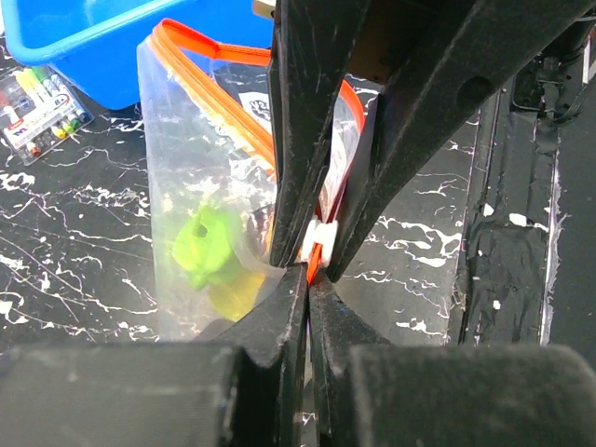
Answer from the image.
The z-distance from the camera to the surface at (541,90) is 16.9 inches.
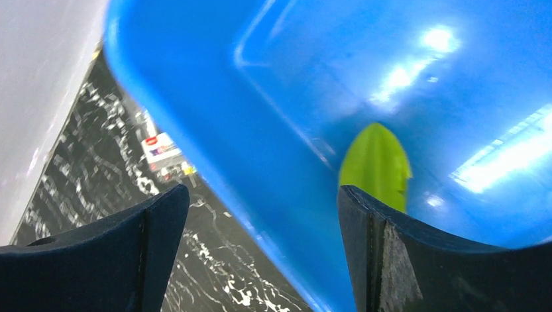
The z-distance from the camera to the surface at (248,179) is 8.4 inches.
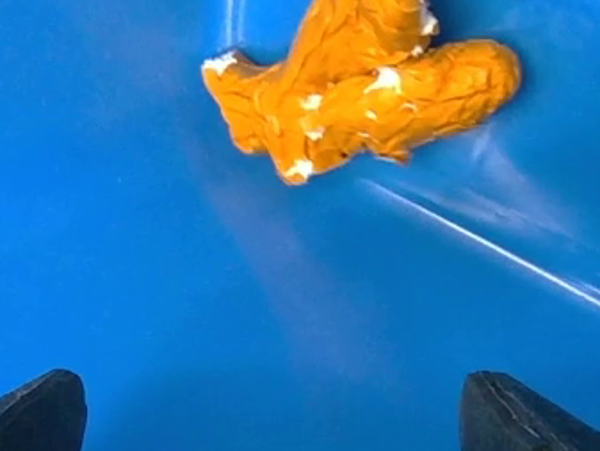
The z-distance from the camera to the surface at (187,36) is 8.9 inches.
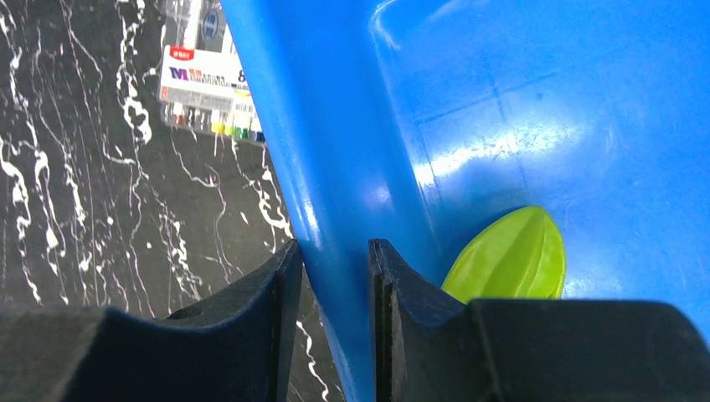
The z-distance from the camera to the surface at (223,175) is 11.4 inches.
